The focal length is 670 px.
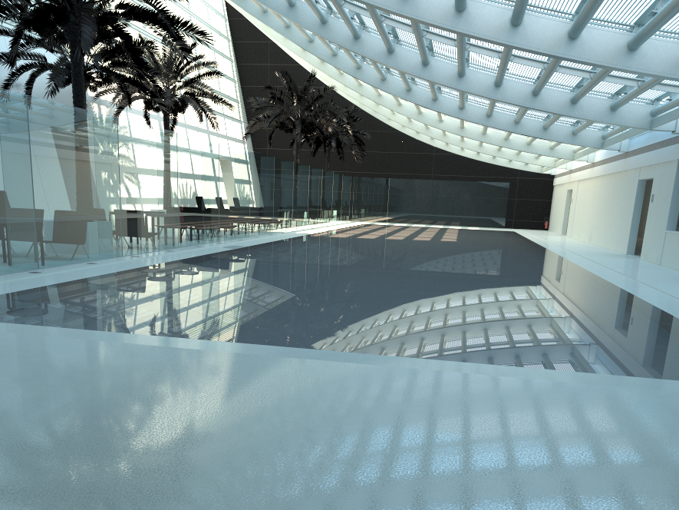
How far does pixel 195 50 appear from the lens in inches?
1485

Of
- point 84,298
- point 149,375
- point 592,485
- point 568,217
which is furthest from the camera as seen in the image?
point 568,217

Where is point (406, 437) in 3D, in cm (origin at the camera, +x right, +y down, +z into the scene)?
(39, 104, 376)

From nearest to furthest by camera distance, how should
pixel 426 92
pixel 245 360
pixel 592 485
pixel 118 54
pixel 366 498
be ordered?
pixel 366 498 → pixel 592 485 → pixel 245 360 → pixel 118 54 → pixel 426 92

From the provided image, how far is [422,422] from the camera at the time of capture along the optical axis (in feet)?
13.3

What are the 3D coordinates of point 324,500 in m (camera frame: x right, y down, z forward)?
(-0.07, 1.09, 2.87)

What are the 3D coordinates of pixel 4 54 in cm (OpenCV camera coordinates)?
(-912, -536, 1929)

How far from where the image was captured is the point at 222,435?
3632mm

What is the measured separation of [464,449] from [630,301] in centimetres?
808

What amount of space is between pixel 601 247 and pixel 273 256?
47.6ft

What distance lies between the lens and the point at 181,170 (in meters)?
16.6

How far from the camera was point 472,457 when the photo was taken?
11.5 feet

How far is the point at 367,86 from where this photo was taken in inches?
1212

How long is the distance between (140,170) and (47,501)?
12436 millimetres

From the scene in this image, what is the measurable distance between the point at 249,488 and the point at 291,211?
2479 cm

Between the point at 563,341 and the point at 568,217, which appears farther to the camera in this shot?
the point at 568,217

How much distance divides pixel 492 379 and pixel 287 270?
317 inches

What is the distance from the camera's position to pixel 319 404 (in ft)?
14.2

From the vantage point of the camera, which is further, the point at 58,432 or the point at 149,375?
the point at 149,375

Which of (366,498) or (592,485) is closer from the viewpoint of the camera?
(366,498)

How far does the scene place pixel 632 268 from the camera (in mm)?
16527

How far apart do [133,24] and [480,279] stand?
23.5 metres

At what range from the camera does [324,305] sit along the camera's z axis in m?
8.86
